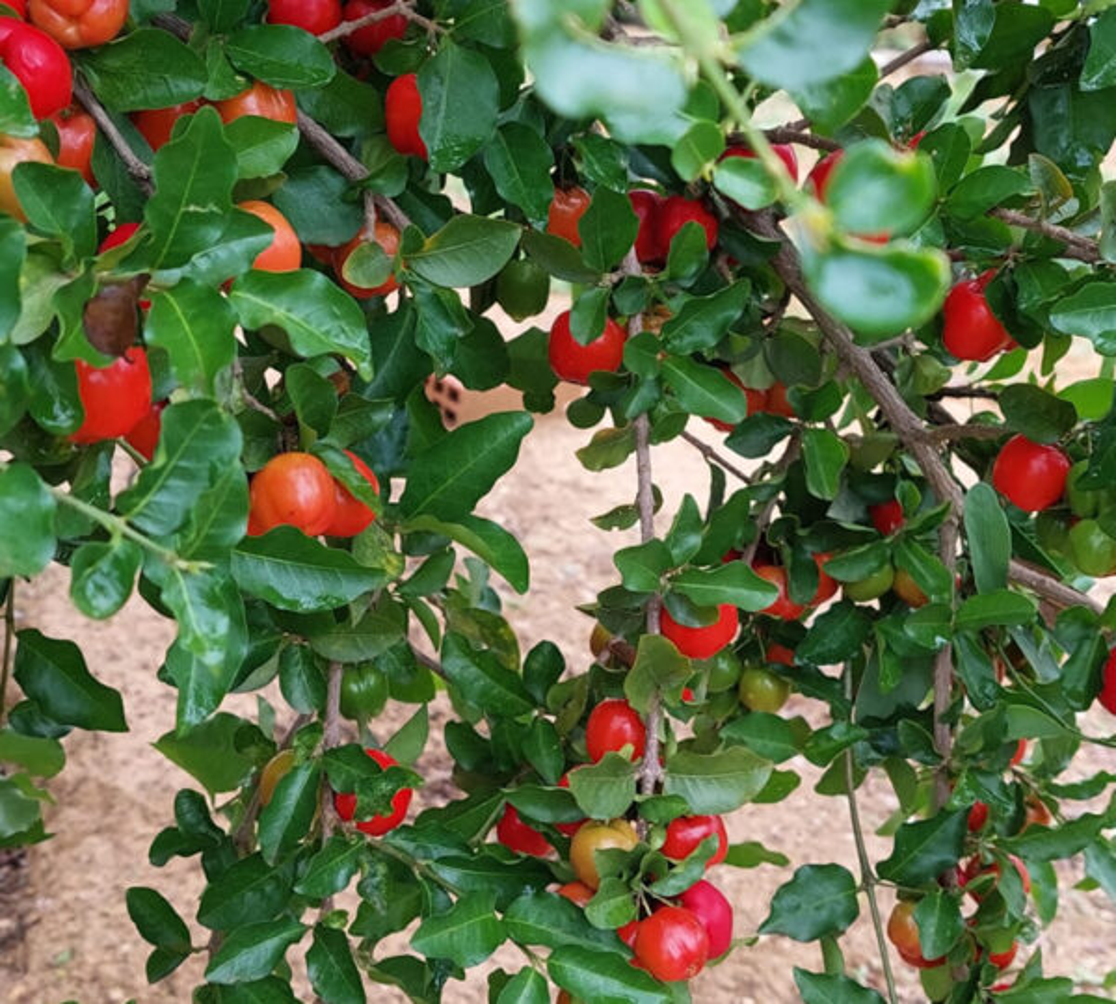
need distance pixel (229, 15) to the thin twig seen at (114, 138)
A) 0.6 centimetres
B) 1.3 centimetres
C) 6.0 centimetres
D) 2.8 centimetres
=> C
Which is at a greater distance from the camera, the ripe red cherry seen at (112, 396) or pixel (229, 15)?
A) the ripe red cherry seen at (112, 396)
B) pixel (229, 15)
=> B
Can you tell if the green leaf seen at (300, 571) is closer to the camera than pixel (1085, 504)?
A) Yes
B) No
=> A
